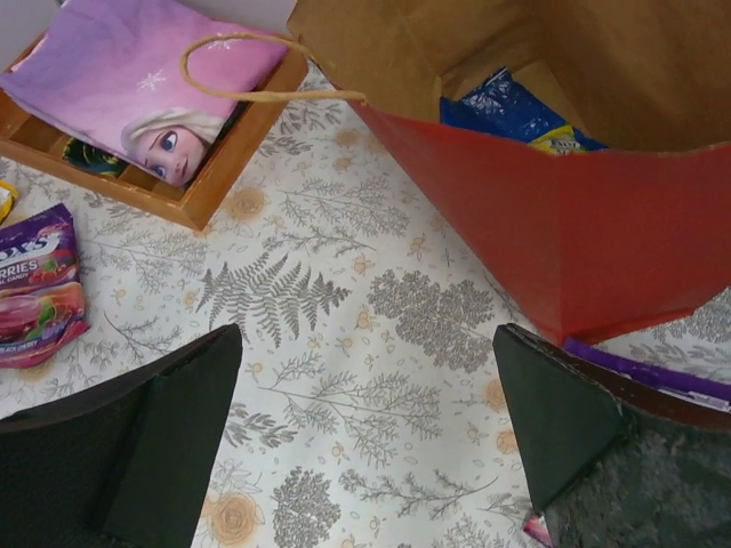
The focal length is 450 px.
Looking through the back of a transparency of this image, is the beige handle on the left or right of the purple packet at (41, 296)?
left
If image x increased to the left instead, would the x of the beige handle minus the x of the purple packet at (41, 296) be positive or negative?
negative
